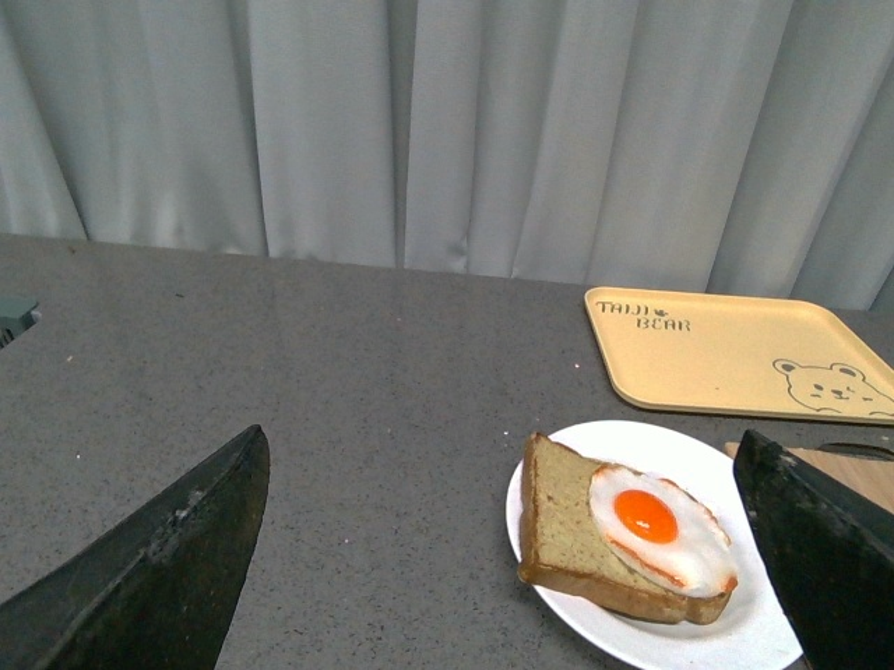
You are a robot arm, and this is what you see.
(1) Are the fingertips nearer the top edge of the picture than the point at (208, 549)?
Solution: Yes.
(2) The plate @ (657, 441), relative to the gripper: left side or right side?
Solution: Right.
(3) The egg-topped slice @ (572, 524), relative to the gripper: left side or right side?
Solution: Right.
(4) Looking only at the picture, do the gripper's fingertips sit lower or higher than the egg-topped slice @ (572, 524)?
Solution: Higher.
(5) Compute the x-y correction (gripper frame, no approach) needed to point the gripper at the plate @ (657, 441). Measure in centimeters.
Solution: Right 16.4 cm and down 23.2 cm.
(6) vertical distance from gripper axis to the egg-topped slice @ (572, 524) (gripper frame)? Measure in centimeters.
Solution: Down 21.4 cm.
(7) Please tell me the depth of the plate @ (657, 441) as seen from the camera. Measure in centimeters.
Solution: Approximately 45.7 cm.
